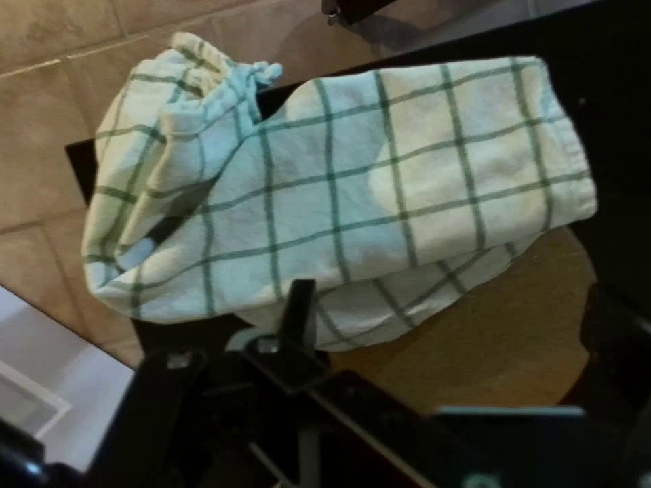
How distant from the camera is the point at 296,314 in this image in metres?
0.133

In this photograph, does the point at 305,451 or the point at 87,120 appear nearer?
the point at 305,451

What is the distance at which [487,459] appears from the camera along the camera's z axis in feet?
0.238

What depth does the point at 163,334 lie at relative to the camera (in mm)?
351

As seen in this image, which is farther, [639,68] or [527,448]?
[639,68]

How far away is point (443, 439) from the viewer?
0.076 meters

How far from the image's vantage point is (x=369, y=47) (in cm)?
98.8

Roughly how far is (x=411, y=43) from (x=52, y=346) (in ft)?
3.206

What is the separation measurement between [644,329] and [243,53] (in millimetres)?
1004

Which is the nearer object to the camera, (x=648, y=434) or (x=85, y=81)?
(x=648, y=434)

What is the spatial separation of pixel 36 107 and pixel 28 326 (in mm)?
464

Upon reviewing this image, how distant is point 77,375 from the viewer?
106.1cm

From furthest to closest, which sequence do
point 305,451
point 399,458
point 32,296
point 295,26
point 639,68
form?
1. point 32,296
2. point 295,26
3. point 639,68
4. point 305,451
5. point 399,458

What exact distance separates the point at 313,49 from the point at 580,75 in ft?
2.562

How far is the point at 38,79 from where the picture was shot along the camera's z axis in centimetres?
105.7

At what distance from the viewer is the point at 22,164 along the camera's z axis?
110.2cm

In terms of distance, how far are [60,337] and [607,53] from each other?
1.167 meters

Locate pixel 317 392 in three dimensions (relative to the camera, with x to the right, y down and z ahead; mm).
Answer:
(-1, 27, 92)

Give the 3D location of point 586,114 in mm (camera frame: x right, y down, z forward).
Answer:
(160, -80, 298)

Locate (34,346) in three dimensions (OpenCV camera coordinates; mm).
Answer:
(-601, 212, 1067)

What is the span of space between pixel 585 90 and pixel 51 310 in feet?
3.935

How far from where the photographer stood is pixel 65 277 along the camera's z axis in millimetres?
1152

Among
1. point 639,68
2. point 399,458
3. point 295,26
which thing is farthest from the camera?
point 295,26
